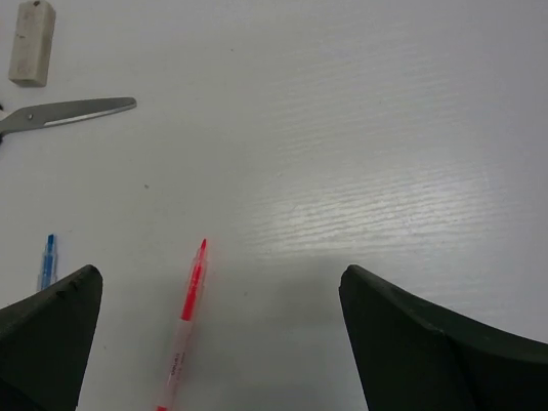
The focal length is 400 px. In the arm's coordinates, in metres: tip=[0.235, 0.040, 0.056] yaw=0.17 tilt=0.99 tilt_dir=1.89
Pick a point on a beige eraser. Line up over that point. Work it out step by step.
Beige eraser: pixel (37, 16)
Where the gripper would land: (252, 272)
Offset right in the picture: about -0.134 m
Offset up in the picture: about 0.163 m
Picture right, in the arm's axes = (cos(yaw), sin(yaw)) = (cos(0.17), sin(0.17)) = (0.986, 0.169)
Picture up, in the arm's axes = (-sin(yaw), cos(yaw)) = (-0.169, 0.986)
Move = offset right * picture right + offset up * picture up = -0.134 * (0.986, 0.169) + 0.163 * (-0.169, 0.986) = (-0.160, 0.138) m
Goal = tip + move = (0.235, 0.040) + (-0.160, 0.138) = (0.075, 0.178) m
Distance to move = sqrt((-0.160)^2 + 0.138^2) = 0.211 m
Lined up before moving (within 0.02 m)? 0.211 >= 0.02, so no
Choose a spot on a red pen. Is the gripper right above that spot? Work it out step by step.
Red pen: pixel (184, 324)
Where the gripper would land: (252, 272)
Offset right in the picture: about -0.038 m
Offset up in the picture: about -0.028 m
Picture right, in the arm's axes = (cos(yaw), sin(yaw)) = (cos(0.17), sin(0.17)) = (0.986, 0.169)
Picture up, in the arm's axes = (-sin(yaw), cos(yaw)) = (-0.169, 0.986)
Move = offset right * picture right + offset up * picture up = -0.038 * (0.986, 0.169) + (-0.028) * (-0.169, 0.986) = (-0.033, -0.034) m
Goal = tip + move = (0.235, 0.040) + (-0.033, -0.034) = (0.202, 0.006) m
Distance to move = sqrt((-0.033)^2 + (-0.034)^2) = 0.047 m
Lined up (within 0.02 m)? 0.047 >= 0.02, so no
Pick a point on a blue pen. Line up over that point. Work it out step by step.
Blue pen: pixel (48, 273)
Where the gripper would land: (252, 272)
Offset right in the picture: about -0.125 m
Offset up in the picture: about 0.000 m
Picture right, in the arm's axes = (cos(yaw), sin(yaw)) = (cos(0.17), sin(0.17)) = (0.986, 0.169)
Picture up, in the arm's axes = (-sin(yaw), cos(yaw)) = (-0.169, 0.986)
Move = offset right * picture right + offset up * picture up = -0.125 * (0.986, 0.169) + 0.000 * (-0.169, 0.986) = (-0.123, -0.021) m
Goal = tip + move = (0.235, 0.040) + (-0.123, -0.021) = (0.112, 0.019) m
Distance to move = sqrt((-0.123)^2 + (-0.021)^2) = 0.125 m
Lined up before moving (within 0.02 m)? 0.125 >= 0.02, so no
